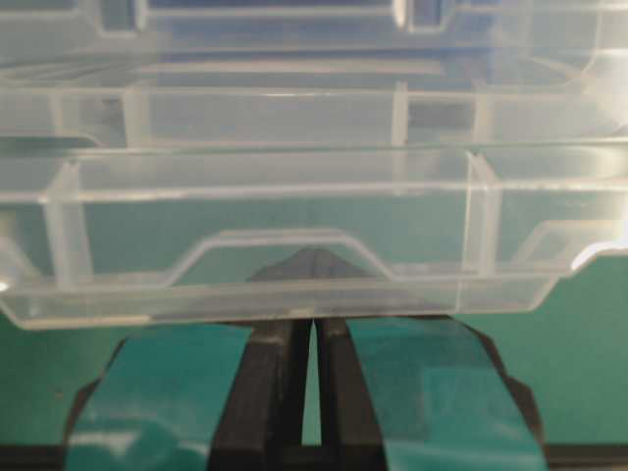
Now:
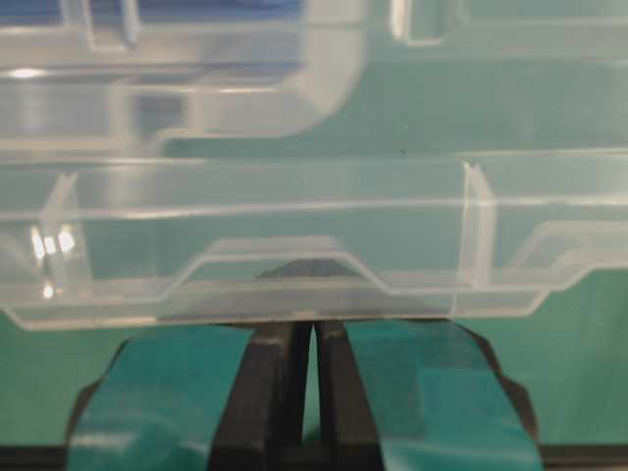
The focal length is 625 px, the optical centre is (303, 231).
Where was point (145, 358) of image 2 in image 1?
on the gripper
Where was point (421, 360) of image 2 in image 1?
on the gripper
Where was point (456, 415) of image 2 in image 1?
on the gripper
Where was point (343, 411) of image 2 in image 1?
on the gripper
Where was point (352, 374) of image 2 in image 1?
on the gripper
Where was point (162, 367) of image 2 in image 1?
on the gripper
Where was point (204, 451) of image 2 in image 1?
on the gripper
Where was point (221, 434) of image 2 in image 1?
on the gripper
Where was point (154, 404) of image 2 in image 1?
on the gripper
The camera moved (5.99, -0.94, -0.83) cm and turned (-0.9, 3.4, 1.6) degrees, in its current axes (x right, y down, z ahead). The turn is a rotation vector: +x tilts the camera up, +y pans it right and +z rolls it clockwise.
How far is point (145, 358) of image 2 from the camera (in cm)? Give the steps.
Match in image 1: it moves with the camera, so can't triangulate
Depth ≈ 8.0 cm
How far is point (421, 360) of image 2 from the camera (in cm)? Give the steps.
Match in image 1: it moves with the camera, so can't triangulate
Depth ≈ 8.1 cm
